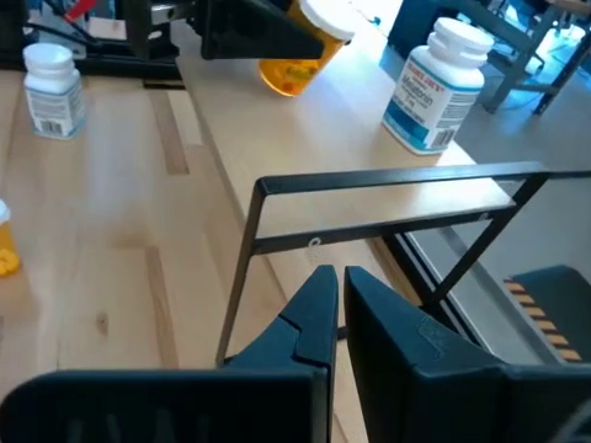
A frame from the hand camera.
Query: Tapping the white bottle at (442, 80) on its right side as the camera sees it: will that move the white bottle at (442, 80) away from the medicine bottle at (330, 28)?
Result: No
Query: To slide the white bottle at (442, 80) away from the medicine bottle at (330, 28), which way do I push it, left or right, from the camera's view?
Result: Right
